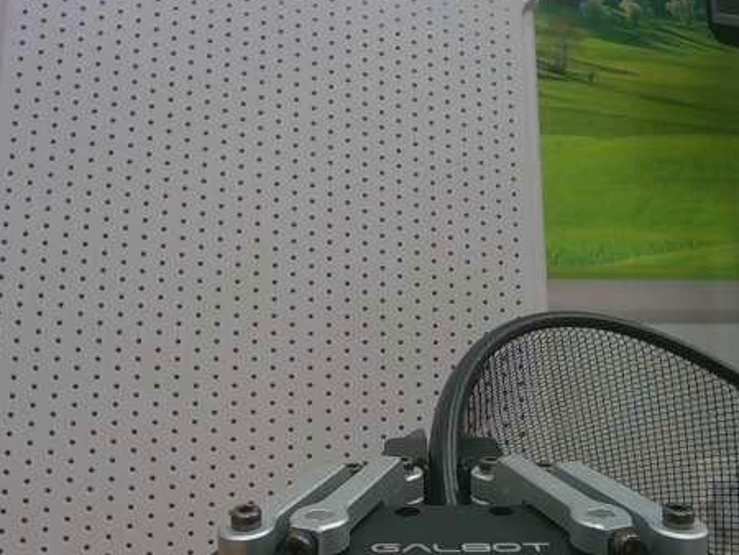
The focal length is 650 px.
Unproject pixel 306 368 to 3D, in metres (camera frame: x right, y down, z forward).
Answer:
(-0.058, 0.084, 0.595)

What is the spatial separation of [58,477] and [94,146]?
29.5 cm

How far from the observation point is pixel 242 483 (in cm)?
57.0

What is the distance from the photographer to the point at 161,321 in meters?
0.589

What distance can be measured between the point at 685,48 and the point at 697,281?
487mm

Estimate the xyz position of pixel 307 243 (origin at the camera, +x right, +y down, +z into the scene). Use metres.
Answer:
(-0.058, -0.031, 0.618)

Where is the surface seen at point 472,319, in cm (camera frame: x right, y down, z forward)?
(9.9, 4.1, 62.2)

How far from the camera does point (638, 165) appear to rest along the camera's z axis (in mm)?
1245

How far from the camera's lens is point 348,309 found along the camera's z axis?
2.001 ft

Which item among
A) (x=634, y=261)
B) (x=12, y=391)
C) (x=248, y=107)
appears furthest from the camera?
(x=634, y=261)

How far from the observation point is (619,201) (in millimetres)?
1227

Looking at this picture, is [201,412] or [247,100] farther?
[247,100]

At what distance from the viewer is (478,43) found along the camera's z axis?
68.0 centimetres

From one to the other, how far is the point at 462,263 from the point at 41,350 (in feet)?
1.270

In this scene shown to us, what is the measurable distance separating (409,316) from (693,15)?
1109 millimetres

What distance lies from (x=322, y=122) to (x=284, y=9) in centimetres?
12.4

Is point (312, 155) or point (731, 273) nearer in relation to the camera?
point (312, 155)

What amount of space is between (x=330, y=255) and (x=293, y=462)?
0.193m

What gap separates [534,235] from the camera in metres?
0.651

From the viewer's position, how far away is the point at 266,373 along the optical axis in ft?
1.937

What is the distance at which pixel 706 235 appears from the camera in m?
1.234

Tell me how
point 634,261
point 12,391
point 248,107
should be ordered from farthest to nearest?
point 634,261 → point 248,107 → point 12,391
